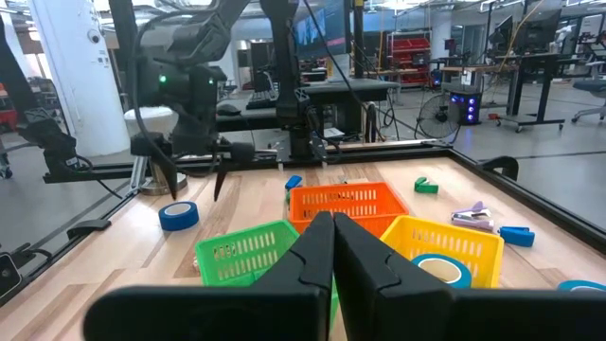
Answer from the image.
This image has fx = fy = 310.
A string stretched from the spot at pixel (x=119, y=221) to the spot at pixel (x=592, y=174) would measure 305.5cm.
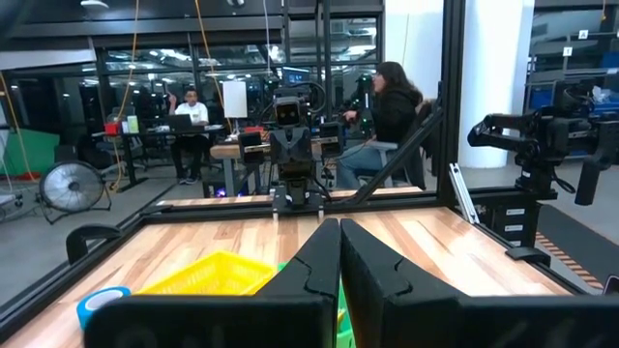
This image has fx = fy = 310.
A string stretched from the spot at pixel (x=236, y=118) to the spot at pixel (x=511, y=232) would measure 172.7cm.
